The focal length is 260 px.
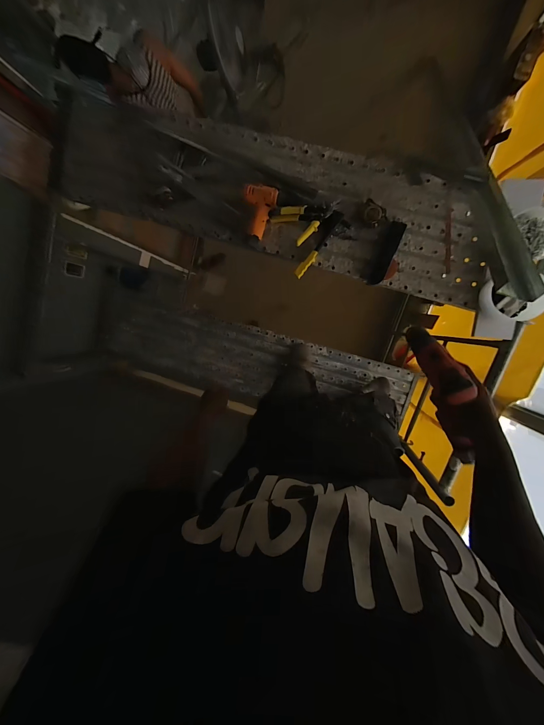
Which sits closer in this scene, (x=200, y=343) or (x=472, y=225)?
(x=472, y=225)

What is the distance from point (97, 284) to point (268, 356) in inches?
40.70

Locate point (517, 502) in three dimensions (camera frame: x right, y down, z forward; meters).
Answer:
(0.348, 0.198, 0.373)

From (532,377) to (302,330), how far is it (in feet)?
5.675

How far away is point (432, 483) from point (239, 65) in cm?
265.7

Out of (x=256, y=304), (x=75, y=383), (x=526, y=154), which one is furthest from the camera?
(x=256, y=304)

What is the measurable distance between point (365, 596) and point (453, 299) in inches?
39.11

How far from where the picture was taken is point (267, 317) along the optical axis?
8.982 feet

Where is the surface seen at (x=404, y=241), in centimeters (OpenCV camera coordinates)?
(45.5, -41.3, 89.8)

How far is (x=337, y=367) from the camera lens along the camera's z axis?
4.634ft

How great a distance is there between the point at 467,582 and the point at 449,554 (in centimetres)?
2.0

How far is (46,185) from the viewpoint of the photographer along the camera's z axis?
109.8cm

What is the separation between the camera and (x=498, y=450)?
38.5 centimetres

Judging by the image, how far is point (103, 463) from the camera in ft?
4.217

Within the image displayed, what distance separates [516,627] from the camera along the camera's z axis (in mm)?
200

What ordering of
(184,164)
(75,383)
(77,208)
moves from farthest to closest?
(75,383), (77,208), (184,164)

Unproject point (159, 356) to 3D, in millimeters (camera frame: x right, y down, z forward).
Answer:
(-665, -33, 1555)

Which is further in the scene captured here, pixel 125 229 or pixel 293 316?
pixel 293 316

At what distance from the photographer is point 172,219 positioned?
38.77 inches

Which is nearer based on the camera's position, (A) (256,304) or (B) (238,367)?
(B) (238,367)

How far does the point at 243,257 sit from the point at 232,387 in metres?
1.406

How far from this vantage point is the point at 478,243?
84.8cm

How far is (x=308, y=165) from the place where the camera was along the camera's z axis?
2.949 feet
